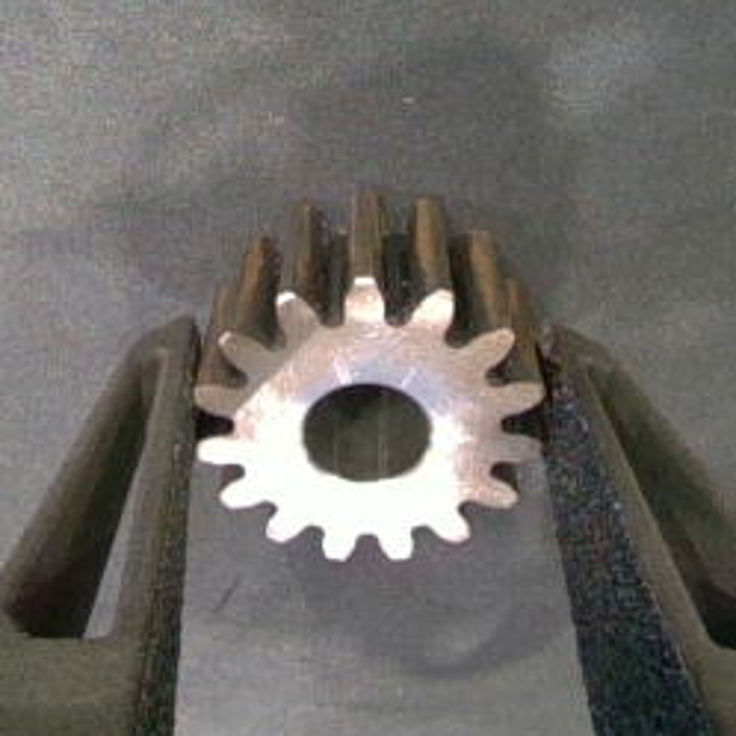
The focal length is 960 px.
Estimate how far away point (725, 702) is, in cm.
7.2
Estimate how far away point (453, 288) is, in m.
0.117
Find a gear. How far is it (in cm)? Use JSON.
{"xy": [391, 335], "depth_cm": 10.9}
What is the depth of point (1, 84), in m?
0.113
